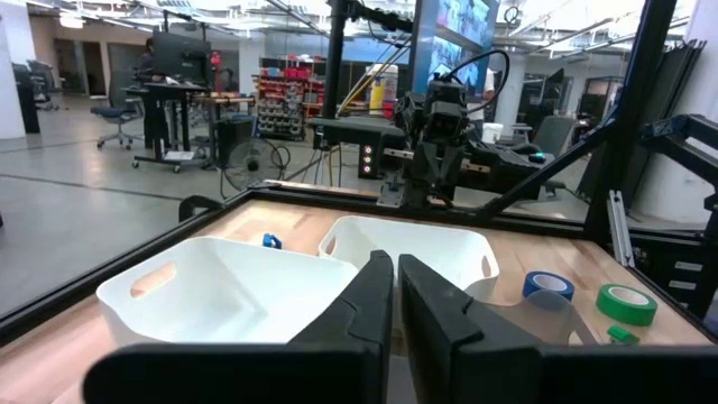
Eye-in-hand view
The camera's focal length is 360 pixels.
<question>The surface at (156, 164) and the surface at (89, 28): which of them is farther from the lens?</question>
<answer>The surface at (89, 28) is deeper.</answer>
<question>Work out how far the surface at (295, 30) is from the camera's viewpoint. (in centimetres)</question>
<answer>About 413 cm from the camera.</answer>
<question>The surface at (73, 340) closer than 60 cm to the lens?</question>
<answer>yes</answer>
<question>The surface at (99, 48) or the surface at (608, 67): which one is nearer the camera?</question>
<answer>The surface at (608, 67) is closer to the camera.</answer>
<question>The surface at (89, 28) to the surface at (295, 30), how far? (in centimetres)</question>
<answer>Approximately 256 cm.</answer>
